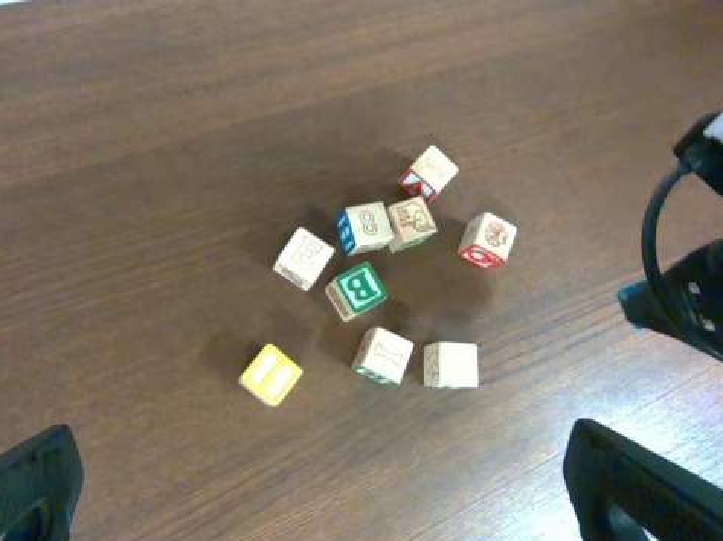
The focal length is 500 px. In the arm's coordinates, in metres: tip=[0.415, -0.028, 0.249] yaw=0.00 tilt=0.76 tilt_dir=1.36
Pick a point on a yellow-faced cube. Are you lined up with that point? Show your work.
Yellow-faced cube: pixel (272, 374)
Spot straight below the gripper: (248, 428)
Gap right in the picture: about 0.012 m
Gap up in the picture: about 0.035 m
Picture right, in the arm's axes = (cos(yaw), sin(yaw)) = (cos(0.00), sin(0.00)) = (1.000, 0.000)
Picture up, in the arm's axes = (-sin(yaw), cos(yaw)) = (0.000, 1.000)
Move = gap right * picture right + gap up * picture up = 0.012 * (1.000, 0.000) + 0.035 * (0.000, 1.000) = (0.012, 0.035) m
Goal = tip + move = (0.415, -0.028) + (0.012, 0.035) = (0.427, 0.007) m
Length of the move = sqrt(0.012^2 + 0.035^2) = 0.037 m
Lined up (within 0.02 m)? 0.037 >= 0.02, so no
